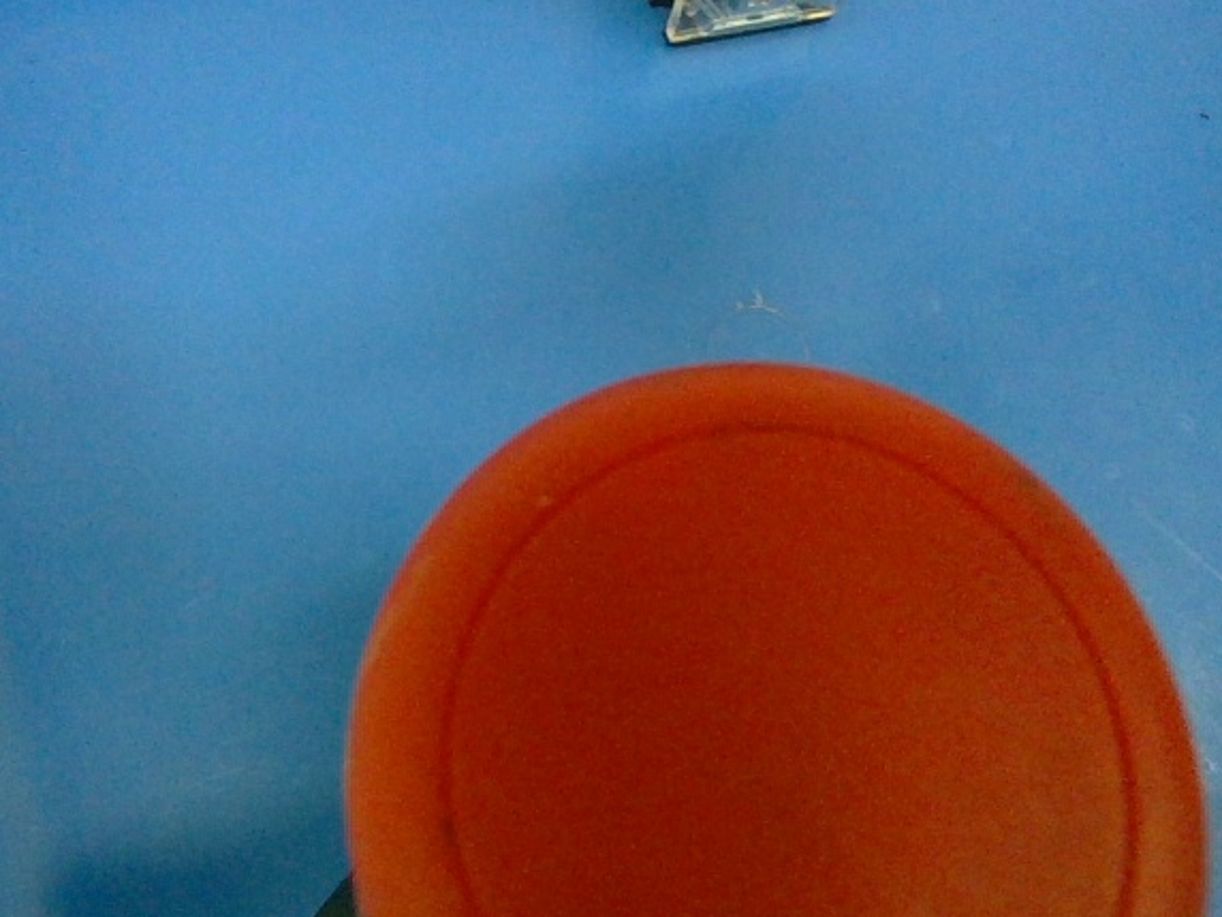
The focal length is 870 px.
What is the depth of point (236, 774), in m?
0.108
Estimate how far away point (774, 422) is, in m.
0.068
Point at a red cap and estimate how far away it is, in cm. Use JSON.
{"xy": [780, 670], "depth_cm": 6.4}
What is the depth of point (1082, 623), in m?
0.064
